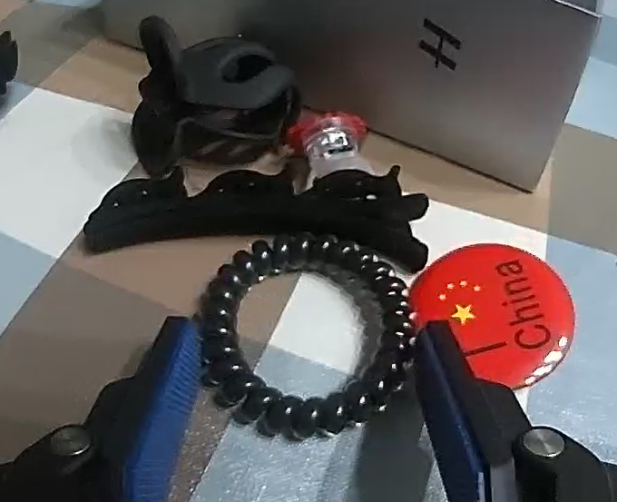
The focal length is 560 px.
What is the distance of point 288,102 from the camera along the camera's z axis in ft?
0.52

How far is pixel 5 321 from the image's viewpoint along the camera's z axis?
0.429ft

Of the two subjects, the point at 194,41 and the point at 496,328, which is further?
the point at 194,41

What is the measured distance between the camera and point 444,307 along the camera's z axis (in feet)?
0.44

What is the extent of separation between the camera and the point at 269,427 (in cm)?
11.9

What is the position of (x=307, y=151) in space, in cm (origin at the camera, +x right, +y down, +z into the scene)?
(0.0, -2.8, 15.9)

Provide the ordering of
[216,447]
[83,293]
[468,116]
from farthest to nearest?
[468,116]
[83,293]
[216,447]

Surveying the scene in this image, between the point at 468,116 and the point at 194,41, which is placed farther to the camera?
the point at 194,41

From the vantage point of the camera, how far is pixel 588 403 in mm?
124

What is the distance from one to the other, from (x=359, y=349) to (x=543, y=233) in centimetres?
7.0

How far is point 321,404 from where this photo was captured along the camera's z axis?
118mm

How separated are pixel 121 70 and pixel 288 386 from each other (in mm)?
144

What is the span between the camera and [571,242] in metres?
0.16

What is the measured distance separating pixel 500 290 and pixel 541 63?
62mm

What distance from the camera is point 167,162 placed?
0.16 metres

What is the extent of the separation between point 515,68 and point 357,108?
0.186 feet

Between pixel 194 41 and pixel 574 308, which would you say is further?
pixel 194 41

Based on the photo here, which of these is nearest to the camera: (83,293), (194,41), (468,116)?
(83,293)

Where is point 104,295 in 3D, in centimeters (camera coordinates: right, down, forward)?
(-5.3, 1.2, 13.9)

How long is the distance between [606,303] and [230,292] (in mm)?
104

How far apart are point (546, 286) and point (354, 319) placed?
51 mm

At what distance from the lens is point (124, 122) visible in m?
0.18

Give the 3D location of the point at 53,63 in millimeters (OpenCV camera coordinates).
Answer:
(-106, -75, 205)
